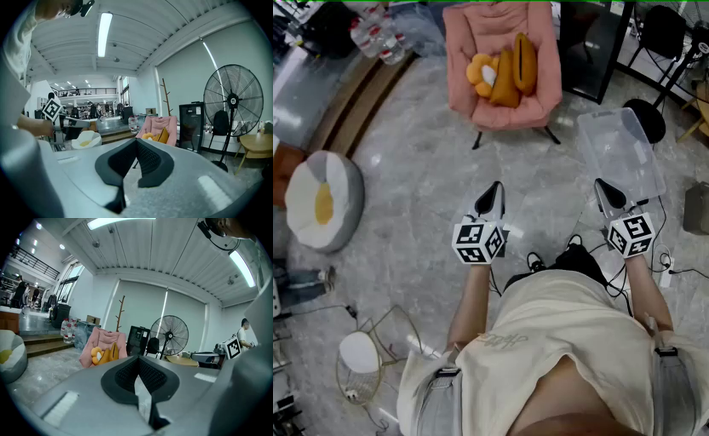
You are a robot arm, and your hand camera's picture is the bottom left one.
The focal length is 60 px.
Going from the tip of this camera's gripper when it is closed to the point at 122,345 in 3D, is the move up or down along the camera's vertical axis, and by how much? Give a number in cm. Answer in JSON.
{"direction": "down", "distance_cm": 30.2}

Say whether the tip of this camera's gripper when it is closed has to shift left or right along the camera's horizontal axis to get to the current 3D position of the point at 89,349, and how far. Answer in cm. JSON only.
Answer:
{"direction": "left", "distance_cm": 65.5}

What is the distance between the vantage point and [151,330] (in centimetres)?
124.4

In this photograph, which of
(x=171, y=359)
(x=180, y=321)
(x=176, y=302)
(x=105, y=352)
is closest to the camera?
(x=105, y=352)

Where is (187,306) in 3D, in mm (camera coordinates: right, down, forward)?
(1683, -667, 1796)

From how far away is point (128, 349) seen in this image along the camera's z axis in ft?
4.019

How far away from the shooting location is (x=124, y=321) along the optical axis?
77.02 inches

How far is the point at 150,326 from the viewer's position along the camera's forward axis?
1.910m

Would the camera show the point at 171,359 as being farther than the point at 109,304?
No

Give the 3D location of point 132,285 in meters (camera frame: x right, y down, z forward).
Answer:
(-0.174, -1.383, 1.964)

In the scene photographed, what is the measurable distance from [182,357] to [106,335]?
7.046ft

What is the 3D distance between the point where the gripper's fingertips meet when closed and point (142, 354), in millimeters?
1209

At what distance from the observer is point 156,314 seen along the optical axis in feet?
6.229

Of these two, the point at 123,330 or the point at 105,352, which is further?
the point at 123,330

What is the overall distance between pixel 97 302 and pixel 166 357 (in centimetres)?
266.3

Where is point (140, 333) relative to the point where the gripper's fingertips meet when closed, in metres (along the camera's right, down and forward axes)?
(0.049, 0.108, 1.103)

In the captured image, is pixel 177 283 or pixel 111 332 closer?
pixel 111 332

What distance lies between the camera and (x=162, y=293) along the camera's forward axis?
6.164 ft

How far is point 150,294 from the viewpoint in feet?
6.255

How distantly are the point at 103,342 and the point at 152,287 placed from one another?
6.963ft

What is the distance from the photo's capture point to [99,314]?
6.061ft

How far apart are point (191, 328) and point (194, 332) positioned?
0.646ft

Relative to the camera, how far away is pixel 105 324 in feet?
6.559

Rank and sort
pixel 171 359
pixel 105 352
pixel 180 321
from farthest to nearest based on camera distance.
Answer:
pixel 171 359, pixel 180 321, pixel 105 352

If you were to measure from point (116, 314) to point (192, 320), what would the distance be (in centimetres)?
256.1

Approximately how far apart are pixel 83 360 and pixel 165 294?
8.049 feet

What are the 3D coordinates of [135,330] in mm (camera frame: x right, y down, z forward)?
(-33, 105, 1220)
